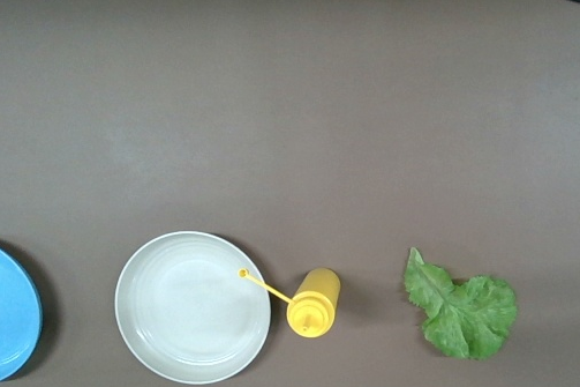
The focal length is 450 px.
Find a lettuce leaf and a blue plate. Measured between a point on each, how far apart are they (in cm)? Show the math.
Lettuce leaf: at (471, 314), depth ~ 56.7 cm
Blue plate: at (9, 298), depth ~ 57.3 cm
Difference across the image ~ 59.5 cm
Depth difference = 57.3 - 56.7 = 0.6 cm
Total distance = sqrt(difference across the image**2 + depth difference**2) = sqrt(59.5**2 + 0.6**2) = 59.5 cm
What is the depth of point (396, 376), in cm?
59.4
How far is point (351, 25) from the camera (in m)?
0.53
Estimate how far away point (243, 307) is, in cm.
57.9
